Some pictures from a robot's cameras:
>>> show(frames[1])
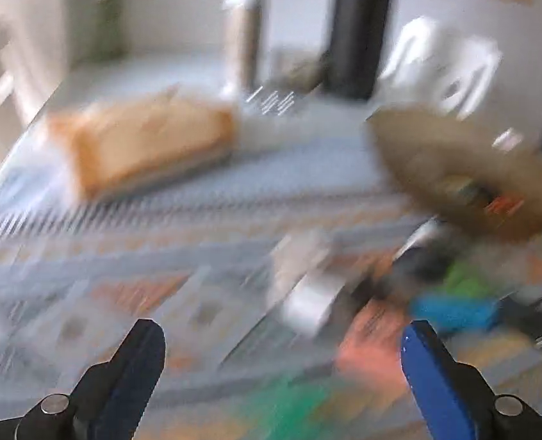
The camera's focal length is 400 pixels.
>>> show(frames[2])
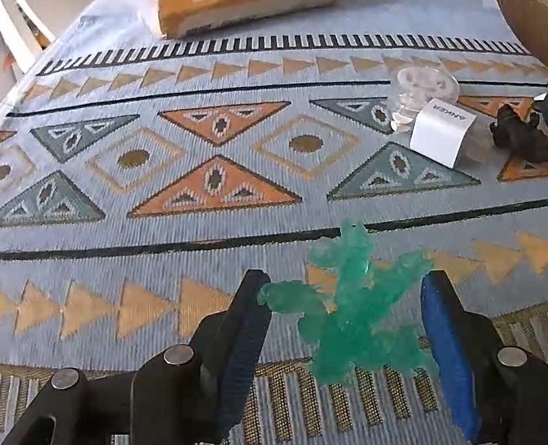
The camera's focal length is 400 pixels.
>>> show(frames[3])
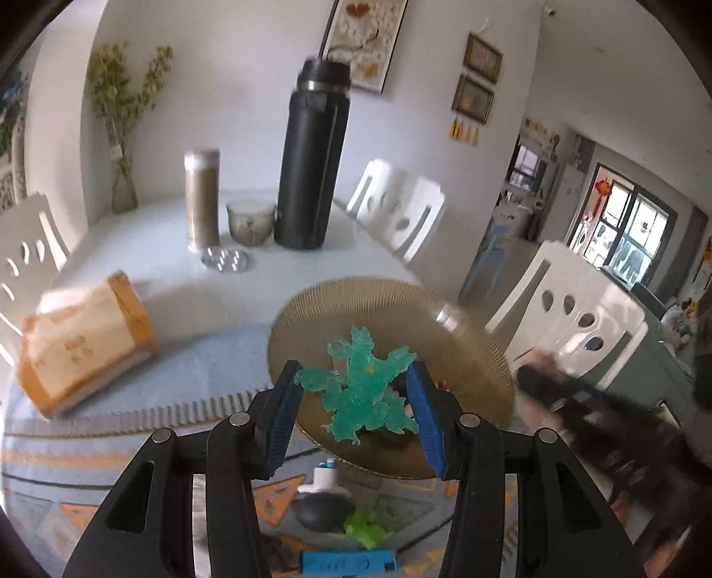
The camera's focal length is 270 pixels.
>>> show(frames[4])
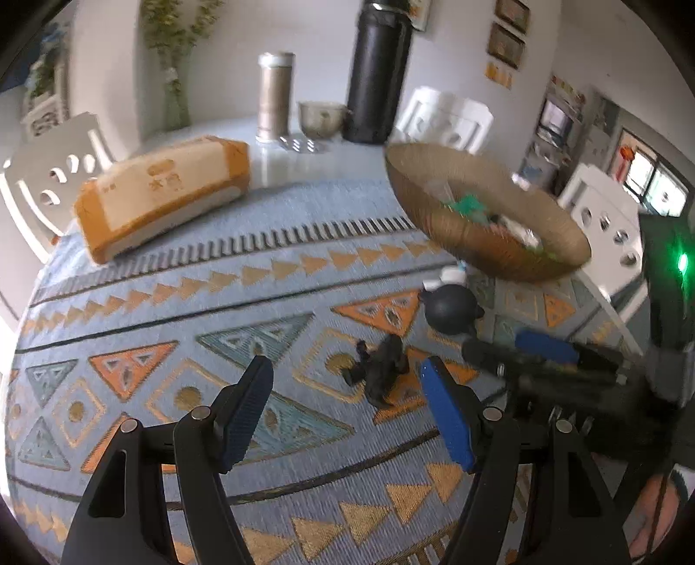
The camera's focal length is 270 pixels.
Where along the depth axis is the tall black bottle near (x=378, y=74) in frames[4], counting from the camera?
387 mm
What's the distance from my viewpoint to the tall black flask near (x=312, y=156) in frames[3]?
420 mm
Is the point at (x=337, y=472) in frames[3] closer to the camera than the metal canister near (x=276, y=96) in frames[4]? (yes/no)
Yes
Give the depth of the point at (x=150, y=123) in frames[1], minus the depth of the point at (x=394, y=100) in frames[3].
-454 mm
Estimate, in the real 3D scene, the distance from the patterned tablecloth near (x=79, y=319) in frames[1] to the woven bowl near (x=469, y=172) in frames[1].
487 mm
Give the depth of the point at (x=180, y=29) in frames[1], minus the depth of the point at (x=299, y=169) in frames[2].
718 mm
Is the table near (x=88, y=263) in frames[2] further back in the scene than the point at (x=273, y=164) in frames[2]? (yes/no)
No
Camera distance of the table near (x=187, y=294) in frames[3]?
368 mm
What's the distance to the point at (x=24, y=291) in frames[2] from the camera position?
156 mm
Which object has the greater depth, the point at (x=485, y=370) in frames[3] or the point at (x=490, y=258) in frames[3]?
The point at (x=490, y=258) in frames[3]
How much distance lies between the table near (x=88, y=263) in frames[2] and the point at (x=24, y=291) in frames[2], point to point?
37 mm
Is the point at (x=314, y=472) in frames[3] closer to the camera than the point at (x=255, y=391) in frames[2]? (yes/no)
No
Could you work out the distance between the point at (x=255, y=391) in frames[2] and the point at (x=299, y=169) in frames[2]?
114 mm
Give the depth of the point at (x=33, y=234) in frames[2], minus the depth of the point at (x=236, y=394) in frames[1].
-46 mm
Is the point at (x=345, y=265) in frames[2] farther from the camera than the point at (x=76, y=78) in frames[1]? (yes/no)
No
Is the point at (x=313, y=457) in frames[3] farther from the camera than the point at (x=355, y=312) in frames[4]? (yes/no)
Yes
